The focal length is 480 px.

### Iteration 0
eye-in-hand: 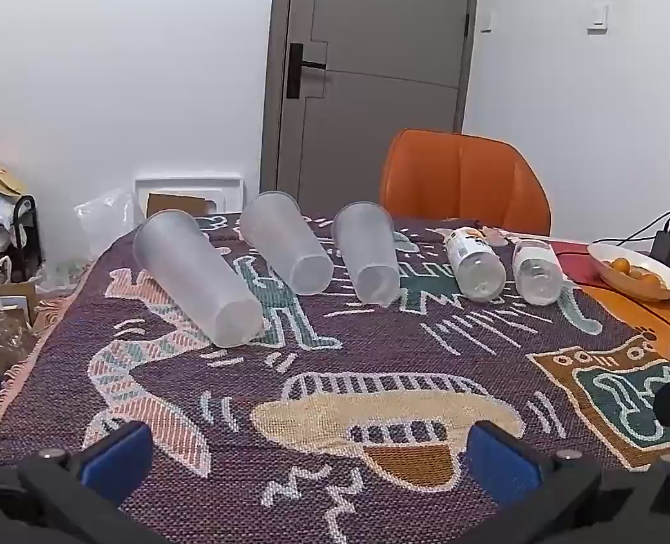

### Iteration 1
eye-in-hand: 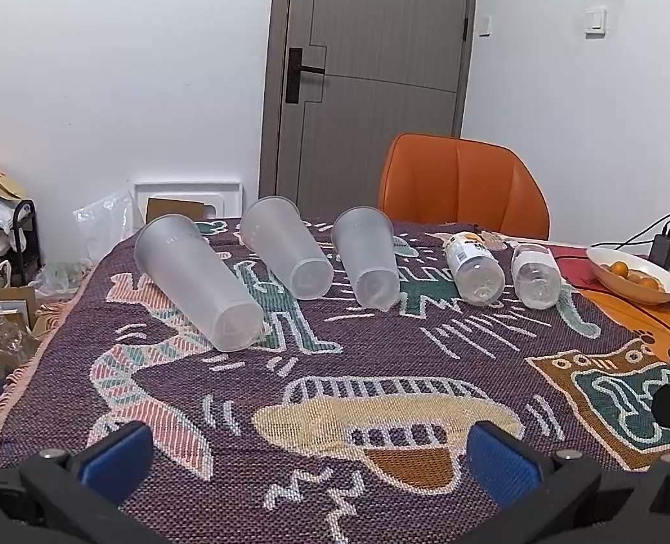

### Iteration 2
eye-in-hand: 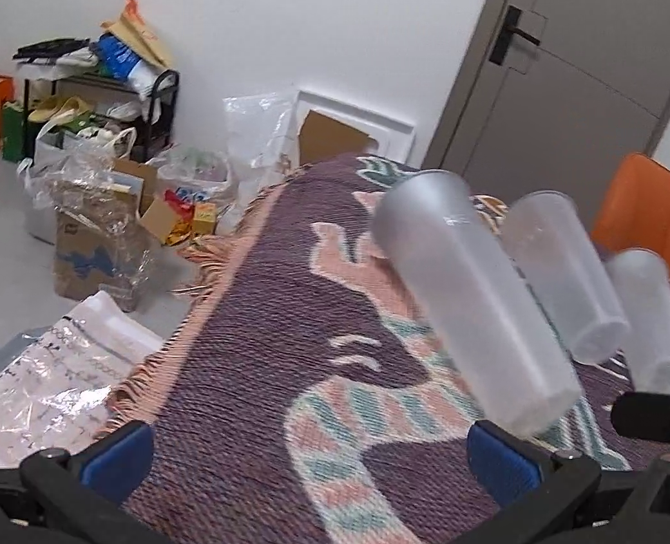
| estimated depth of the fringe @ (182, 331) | 10.2 in |
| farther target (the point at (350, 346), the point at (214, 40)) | The point at (214, 40) |
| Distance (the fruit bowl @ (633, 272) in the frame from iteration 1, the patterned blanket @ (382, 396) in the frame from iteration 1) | 23.9 in |
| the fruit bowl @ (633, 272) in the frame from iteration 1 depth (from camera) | 28.7 in |
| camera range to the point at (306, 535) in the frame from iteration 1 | 9.9 in |
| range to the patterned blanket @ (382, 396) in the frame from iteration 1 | 15.2 in |
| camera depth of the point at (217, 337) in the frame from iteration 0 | 15.9 in |
